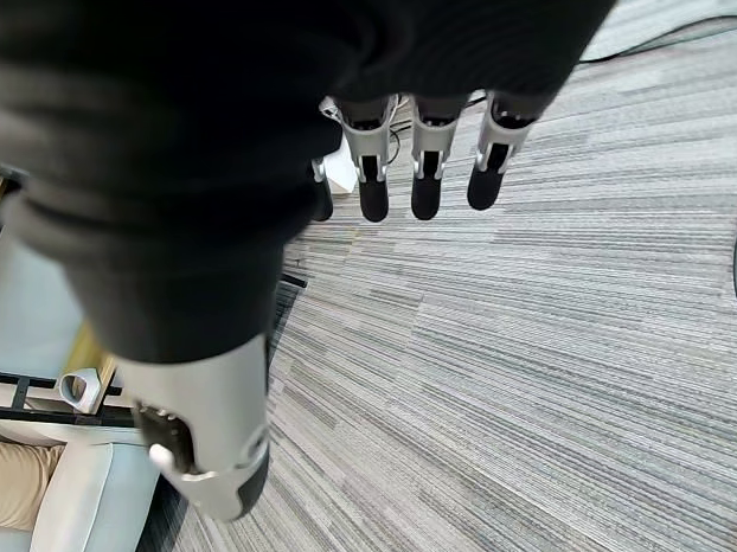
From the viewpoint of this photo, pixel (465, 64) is 7 cm away.
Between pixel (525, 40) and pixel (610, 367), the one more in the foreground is pixel (525, 40).
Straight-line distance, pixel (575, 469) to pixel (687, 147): 53 cm.
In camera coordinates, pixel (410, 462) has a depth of 74 cm.
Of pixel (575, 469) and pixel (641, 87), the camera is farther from pixel (641, 87).
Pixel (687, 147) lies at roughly 61 cm from the camera.
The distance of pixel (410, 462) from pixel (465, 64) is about 79 cm.
